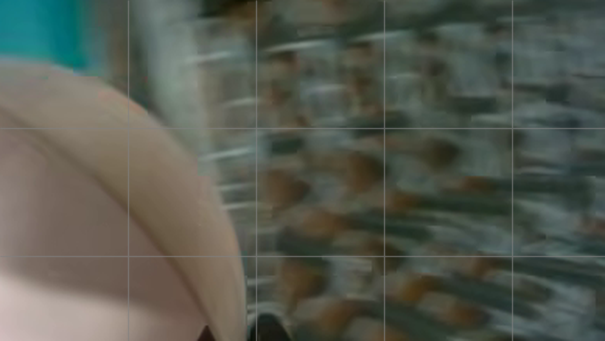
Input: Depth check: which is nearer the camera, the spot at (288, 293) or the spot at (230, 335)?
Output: the spot at (230, 335)
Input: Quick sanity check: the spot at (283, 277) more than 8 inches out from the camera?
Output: yes
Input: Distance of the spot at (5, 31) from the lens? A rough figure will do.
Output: 9 inches
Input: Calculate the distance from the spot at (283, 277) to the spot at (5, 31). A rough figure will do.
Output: 8 inches
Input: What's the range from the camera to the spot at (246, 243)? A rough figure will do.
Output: 11 inches
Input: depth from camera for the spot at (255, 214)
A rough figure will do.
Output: 11 inches
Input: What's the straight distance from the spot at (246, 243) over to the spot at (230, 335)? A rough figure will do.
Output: 8 inches
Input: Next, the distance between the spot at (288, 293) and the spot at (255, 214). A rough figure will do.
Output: 2 inches
